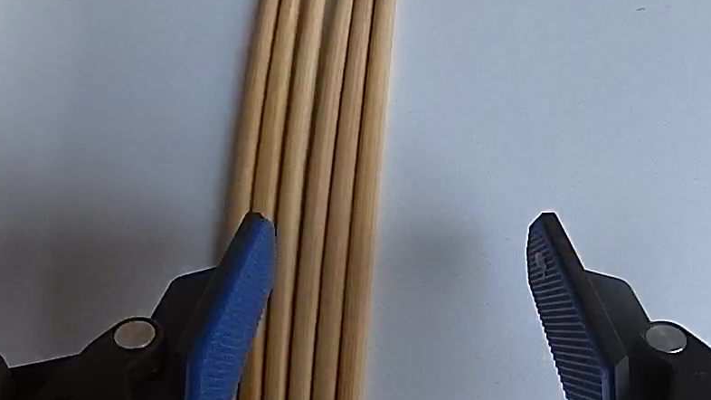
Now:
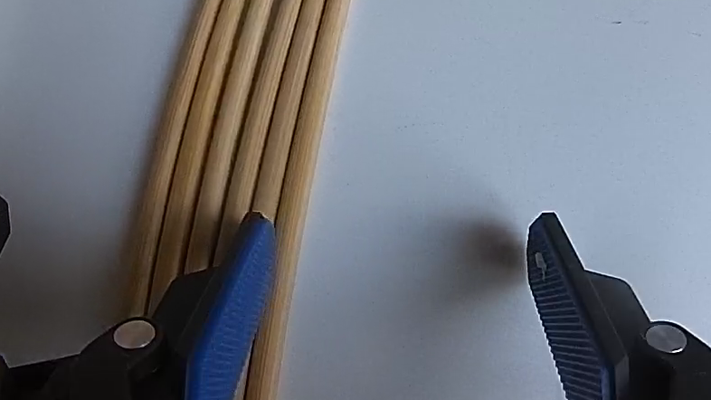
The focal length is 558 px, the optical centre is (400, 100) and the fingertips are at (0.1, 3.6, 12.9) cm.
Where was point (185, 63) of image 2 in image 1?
[250, 90]
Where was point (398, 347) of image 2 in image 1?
[461, 329]
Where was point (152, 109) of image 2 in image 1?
[225, 135]
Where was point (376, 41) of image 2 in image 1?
[424, 50]
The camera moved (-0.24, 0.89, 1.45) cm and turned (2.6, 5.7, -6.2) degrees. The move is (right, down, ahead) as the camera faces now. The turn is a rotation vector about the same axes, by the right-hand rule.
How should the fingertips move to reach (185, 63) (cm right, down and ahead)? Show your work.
Same point in image 1: (250, 90)
Lens distortion: small
With the camera's turn undone = (250, 90) rotated by (-2.6, -5.7, 6.2) degrees = (189, 96)
Disparity in y = 96 - 63 = 33 px
Pixels from centre = 96 - 100 = -4 px
Depth = (focal length · move down - pixels from centre · move ahead) / disparity = (558 · 0.89 - (-4) · 1.45) / 33 = (496.62 - (-5.8)) / 33 = 502.42 / 33 = 15.2 cm
Right of the camera ≈ -6.2 cm
Down from the camera ≈ -1.1 cm
Offset = (right, down, depth) - fingertips = (-6.2, -1.1, 15.2) - (0.1, 3.6, 12.9) = (-6.3, -4.7, 2.3) cm
Between the fingers? no
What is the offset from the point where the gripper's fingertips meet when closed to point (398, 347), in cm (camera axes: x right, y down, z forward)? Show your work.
Same point in image 1: (461, 329)
Lens distortion: too large to triangulate
Depth by eye ≈ 11.8 cm
Right of the camera ≈ -0.1 cm
Down from the camera ≈ 5.6 cm
Offset = (right, down, depth) - fingertips = (-0.1, 5.6, 11.8) - (0.1, 3.6, 12.9) = (-0.2, 2.0, -1.1) cm
Between the fingers? maybe
